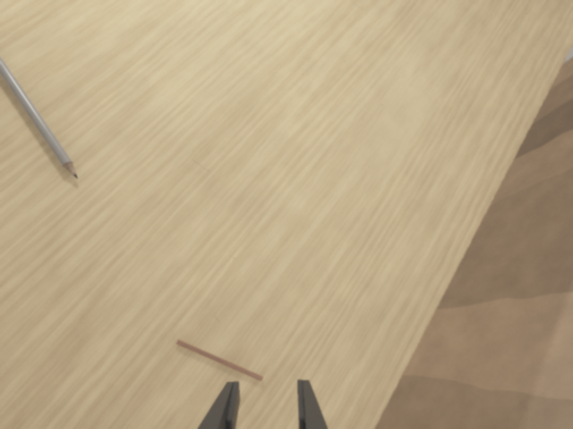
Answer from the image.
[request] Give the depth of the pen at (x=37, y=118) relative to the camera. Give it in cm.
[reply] 29.2 cm
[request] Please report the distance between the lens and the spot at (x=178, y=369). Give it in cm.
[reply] 27.0 cm
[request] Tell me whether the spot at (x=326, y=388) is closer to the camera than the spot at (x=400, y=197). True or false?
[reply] True
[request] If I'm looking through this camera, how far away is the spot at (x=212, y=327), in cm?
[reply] 28.4 cm
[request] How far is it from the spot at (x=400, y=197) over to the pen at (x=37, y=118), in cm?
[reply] 30.6 cm
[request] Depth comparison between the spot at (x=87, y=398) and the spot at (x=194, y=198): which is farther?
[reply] The spot at (x=194, y=198)
